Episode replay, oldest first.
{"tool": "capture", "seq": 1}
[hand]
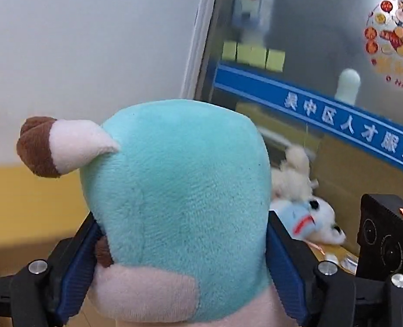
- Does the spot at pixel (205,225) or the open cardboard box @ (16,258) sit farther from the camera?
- the open cardboard box @ (16,258)
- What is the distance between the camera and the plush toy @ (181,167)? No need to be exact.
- about 0.09 meters
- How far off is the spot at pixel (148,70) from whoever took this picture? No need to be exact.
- about 0.97 meters
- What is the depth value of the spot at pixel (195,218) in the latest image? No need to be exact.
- about 0.09 meters
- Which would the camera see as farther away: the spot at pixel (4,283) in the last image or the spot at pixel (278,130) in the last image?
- the spot at pixel (278,130) in the last image
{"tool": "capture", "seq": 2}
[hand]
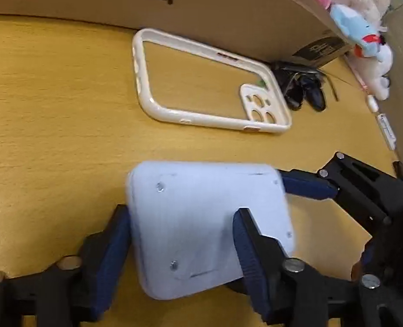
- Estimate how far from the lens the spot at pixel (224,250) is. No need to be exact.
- about 0.12 meters
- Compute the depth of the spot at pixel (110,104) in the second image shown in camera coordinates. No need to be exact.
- about 0.14 meters
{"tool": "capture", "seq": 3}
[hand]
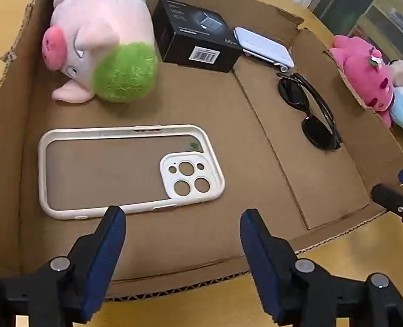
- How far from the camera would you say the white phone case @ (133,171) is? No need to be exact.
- about 0.21 meters
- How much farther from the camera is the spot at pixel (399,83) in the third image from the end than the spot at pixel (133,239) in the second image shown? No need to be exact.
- 0.50 meters
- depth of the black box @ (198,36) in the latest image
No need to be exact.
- about 0.28 meters
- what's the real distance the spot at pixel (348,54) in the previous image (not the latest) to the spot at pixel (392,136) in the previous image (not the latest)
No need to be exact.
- about 0.26 meters
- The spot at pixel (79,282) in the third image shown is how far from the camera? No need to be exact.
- about 0.07 meters
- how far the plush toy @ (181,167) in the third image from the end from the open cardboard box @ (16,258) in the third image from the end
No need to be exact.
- about 0.52 meters
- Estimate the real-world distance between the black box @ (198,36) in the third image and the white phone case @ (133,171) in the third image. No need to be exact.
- about 0.18 meters
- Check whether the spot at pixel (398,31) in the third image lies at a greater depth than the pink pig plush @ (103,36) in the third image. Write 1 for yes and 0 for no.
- 1
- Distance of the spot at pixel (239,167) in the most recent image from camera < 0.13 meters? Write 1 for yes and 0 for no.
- 0
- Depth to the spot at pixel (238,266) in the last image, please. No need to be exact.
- about 0.17 meters
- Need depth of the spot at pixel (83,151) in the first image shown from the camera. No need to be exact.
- about 0.08 meters
